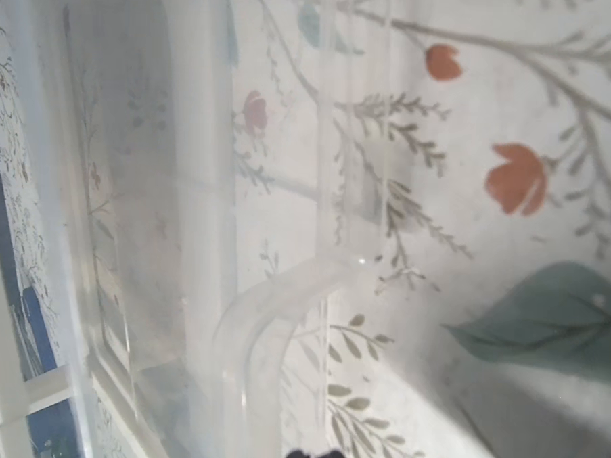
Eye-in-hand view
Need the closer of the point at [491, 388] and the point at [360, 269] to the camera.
the point at [491, 388]
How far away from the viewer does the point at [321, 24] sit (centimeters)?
10.5 cm
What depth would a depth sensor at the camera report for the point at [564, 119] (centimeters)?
7.0 cm
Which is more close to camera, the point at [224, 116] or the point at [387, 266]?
the point at [387, 266]
